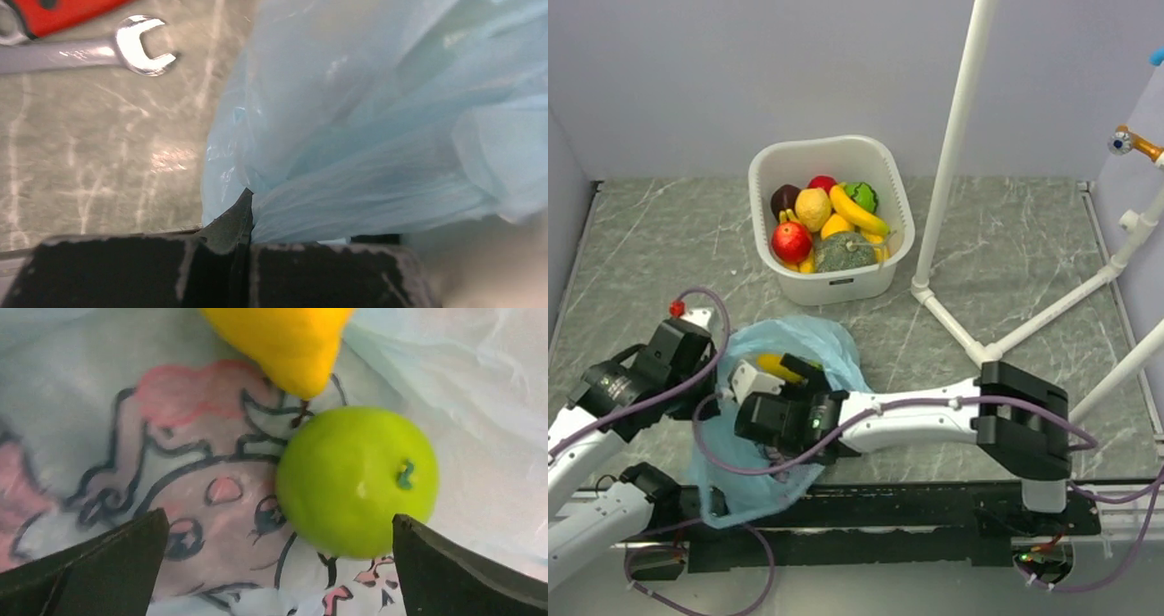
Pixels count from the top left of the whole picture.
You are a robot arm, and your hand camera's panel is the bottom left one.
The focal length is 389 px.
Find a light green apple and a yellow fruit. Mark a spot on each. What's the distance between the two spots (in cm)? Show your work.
Light green apple: pixel (357, 482), depth ≈ 17.4 cm
Yellow fruit: pixel (285, 312), depth ≈ 13.9 cm
Difference in the image plane ≈ 6.9 cm
Depth difference = 17.4 - 13.9 = 3.5 cm
Straight-line distance = sqrt(difference in the image plane^2 + depth difference^2) = sqrt(6.9^2 + 3.5^2) = 7.7 cm
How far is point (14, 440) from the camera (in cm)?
15.4
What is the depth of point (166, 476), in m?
0.187
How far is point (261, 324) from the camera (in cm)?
14.6
